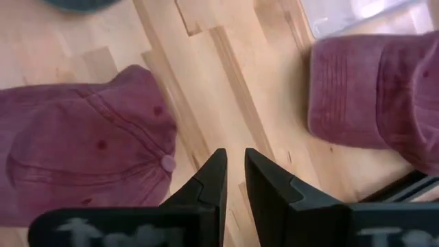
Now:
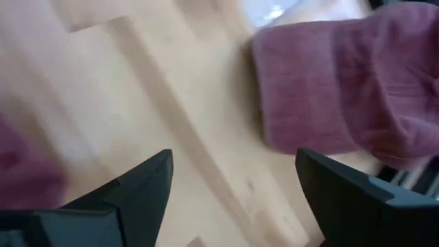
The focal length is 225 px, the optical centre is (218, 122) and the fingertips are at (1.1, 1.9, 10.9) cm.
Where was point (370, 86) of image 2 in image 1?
[402, 99]
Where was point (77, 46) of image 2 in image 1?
[192, 45]
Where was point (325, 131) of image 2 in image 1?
[358, 129]
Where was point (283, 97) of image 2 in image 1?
[325, 98]
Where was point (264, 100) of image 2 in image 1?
[310, 98]
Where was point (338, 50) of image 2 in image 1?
[382, 65]
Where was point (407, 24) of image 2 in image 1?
out of view
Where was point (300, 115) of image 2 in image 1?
[337, 113]
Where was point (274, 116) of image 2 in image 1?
[315, 111]
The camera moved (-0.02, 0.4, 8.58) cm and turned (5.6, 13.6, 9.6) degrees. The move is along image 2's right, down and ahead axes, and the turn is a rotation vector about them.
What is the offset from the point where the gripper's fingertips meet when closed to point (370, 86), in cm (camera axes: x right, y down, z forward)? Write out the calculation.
Same point in image 1: (402, 99)
Lens distortion: small
With the camera's turn undone = (402, 99) rotated by (-5.6, -13.6, -9.6) degrees = (322, 101)
Shift in x = 322 - 370 = -48 px
Pixels from centre = 322 - 218 = 104 px
Depth = (focal length × move right - pixels from centre × move ahead) / shift = (225 × (-0.02) - 104 × 8.58) / (-48) = (-4.5 - 892.32) / (-48) = -896.82 / (-48) = 18.7 cm
Right of the camera ≈ 12.8 cm
Down from the camera ≈ -3.1 cm
Offset = (right, down, depth) - fingertips = (12.8, -3.1, 18.7) - (1.1, 1.9, 10.9) = (11.7, -5.0, 7.8) cm
Between the fingers? no
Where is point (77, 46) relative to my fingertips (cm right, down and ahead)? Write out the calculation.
Same point in image 1: (192, 45)
Lens distortion: small
With the camera's turn undone = (192, 45) rotated by (-5.6, -13.6, -9.6) degrees = (126, 75)
Shift in x = 126 - 77 = 49 px
Pixels from centre = 126 - 218 = -92 px
Depth = (focal length × move right - pixels from centre × move ahead) / shift = (225 × (-0.02) - (-92) × 8.58) / 49 = (-4.5 - (-789.36)) / 49 = 784.86 / 49 = 16.0 cm
Right of the camera ≈ -10.2 cm
Down from the camera ≈ -5.5 cm
Offset = (right, down, depth) - fingertips = (-10.2, -5.5, 16.0) - (1.1, 1.9, 10.9) = (-11.3, -7.4, 5.1) cm
Between the fingers? no
